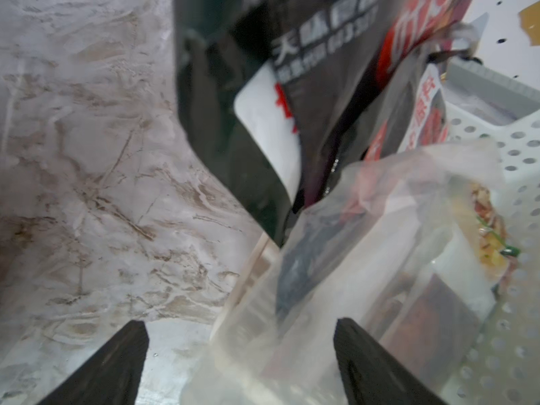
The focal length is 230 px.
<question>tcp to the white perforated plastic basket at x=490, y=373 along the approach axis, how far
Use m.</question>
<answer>0.040</answer>
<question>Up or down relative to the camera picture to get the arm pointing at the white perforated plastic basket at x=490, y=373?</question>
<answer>down</answer>
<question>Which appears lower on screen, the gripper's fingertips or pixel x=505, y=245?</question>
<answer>the gripper's fingertips</answer>
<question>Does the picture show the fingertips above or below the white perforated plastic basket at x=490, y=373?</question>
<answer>above</answer>
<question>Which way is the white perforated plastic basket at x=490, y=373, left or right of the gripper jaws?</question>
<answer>right</answer>
